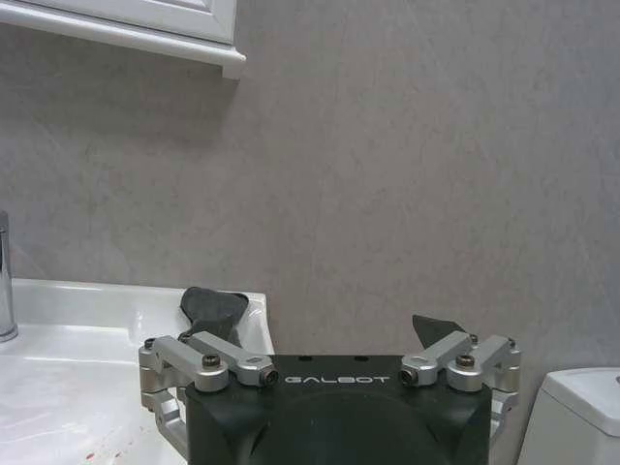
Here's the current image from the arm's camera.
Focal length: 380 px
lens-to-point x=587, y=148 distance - 78 cm
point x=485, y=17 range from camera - 68 cm
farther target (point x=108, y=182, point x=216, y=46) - Point x=108, y=182
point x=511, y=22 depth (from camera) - 69 cm
